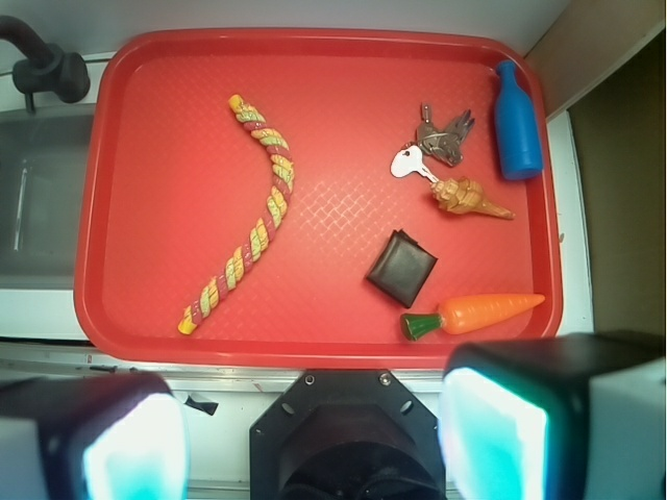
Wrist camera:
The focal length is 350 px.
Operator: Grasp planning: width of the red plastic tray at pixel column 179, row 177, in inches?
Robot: 16.1in.
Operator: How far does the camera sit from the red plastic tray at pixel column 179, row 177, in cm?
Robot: 30.2cm.
